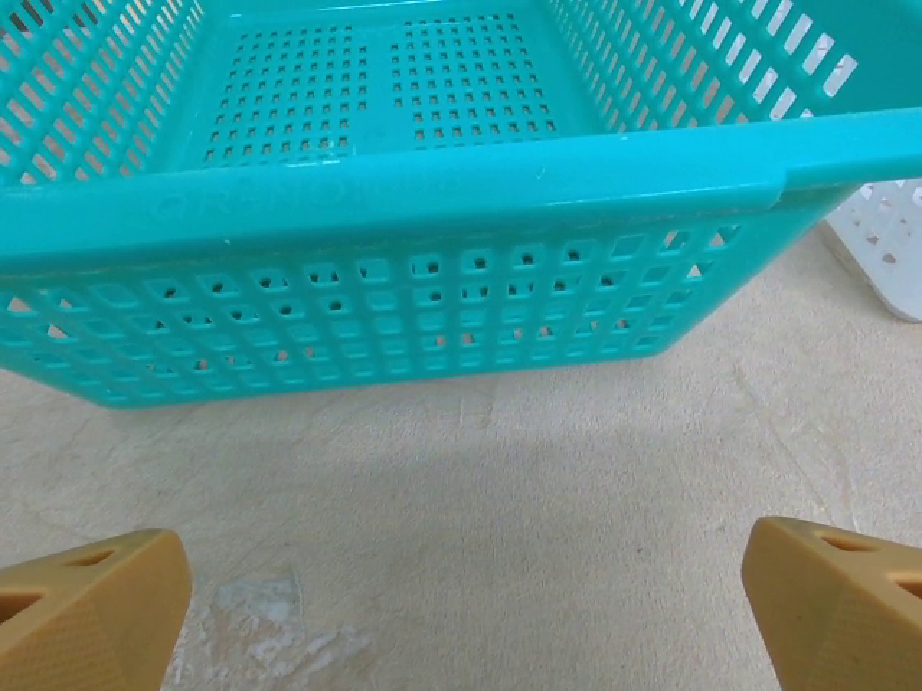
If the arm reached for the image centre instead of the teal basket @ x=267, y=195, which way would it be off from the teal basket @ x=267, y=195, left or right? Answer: Right.
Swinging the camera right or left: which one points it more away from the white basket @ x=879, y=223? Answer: Left.
